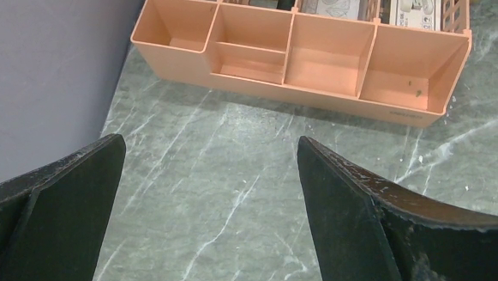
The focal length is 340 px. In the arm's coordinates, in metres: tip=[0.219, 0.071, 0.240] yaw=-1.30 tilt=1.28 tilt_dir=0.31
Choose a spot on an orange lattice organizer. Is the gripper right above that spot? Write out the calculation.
Orange lattice organizer: pixel (243, 53)
Where the gripper would land: (251, 206)
Error right in the picture ≈ -0.003 m
Error up in the picture ≈ 0.163 m
Picture right, in the arm's axes = (cos(yaw), sin(yaw)) = (cos(-1.30), sin(-1.30)) = (0.267, -0.964)
Picture up, in the arm's axes = (-sin(yaw), cos(yaw)) = (0.964, 0.267)
Move = error right × picture right + error up × picture up = -0.003 × (0.267, -0.964) + 0.163 × (0.964, 0.267) = (0.156, 0.046) m
Target = tip + move = (0.219, 0.071) + (0.156, 0.046) = (0.375, 0.117) m
Distance to move = √(0.156² + 0.046²) = 0.163 m
Lined up (within 0.02 m)? 0.163 ≥ 0.02, so no
